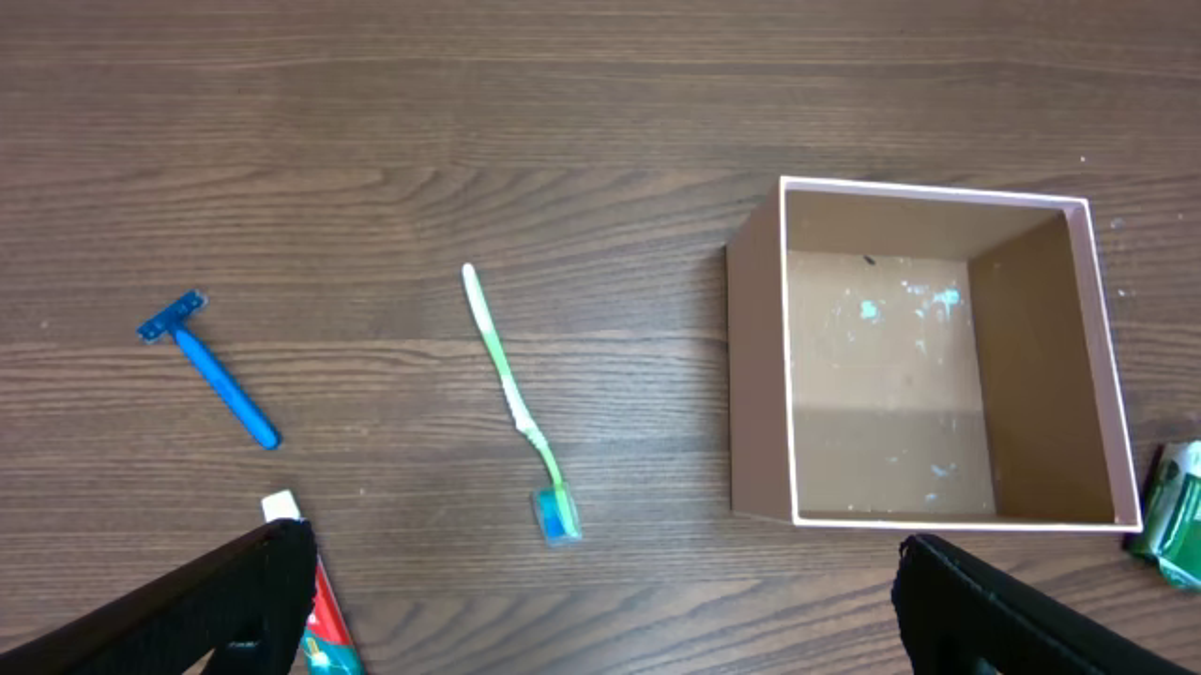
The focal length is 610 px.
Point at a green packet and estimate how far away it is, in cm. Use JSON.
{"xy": [1166, 544], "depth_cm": 40.0}
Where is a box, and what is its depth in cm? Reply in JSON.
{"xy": [927, 419], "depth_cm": 41.7}
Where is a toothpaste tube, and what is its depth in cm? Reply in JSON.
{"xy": [327, 645], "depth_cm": 33.7}
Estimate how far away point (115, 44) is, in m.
0.42
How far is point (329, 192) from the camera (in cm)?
41.4
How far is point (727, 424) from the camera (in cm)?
40.4
